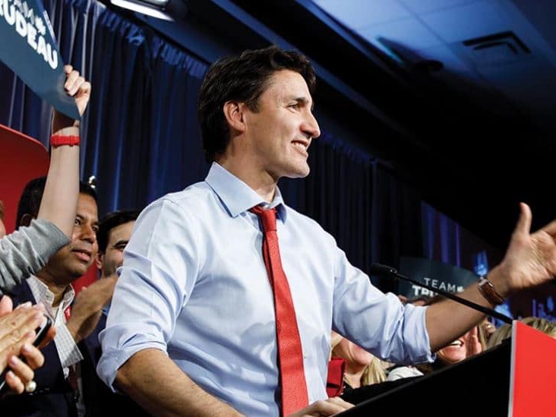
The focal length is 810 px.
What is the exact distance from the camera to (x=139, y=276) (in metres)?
1.47

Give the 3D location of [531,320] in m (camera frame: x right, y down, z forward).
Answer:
(1.18, 0.52, 3.78)

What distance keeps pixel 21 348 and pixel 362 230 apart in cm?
560

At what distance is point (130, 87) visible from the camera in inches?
180

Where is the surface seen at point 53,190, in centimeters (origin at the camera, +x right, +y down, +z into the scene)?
(-51, -4, 185)

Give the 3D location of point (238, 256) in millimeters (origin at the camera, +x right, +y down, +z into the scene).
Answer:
(-79, 94, 1604)

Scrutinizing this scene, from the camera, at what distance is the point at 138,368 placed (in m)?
1.34

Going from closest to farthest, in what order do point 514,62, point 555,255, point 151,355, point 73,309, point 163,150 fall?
point 151,355
point 555,255
point 73,309
point 163,150
point 514,62

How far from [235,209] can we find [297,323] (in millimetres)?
278

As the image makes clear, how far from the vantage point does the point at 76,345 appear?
2004 mm

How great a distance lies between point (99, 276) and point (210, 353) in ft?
7.44

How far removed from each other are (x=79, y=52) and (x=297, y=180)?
7.49ft

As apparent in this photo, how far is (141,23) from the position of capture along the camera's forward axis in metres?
4.67

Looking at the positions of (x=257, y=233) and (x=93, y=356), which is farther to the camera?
(x=93, y=356)

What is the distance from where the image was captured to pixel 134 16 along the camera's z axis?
181 inches

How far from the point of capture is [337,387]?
197 centimetres

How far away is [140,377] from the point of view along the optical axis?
133 cm

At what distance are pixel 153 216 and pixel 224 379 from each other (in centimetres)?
35

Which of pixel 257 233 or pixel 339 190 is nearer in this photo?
pixel 257 233

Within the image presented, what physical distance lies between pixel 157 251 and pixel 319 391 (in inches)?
16.2

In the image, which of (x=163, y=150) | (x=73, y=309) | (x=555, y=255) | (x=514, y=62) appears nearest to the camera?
(x=555, y=255)

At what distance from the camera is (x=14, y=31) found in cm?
151

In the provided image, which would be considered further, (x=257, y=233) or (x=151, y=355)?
(x=257, y=233)
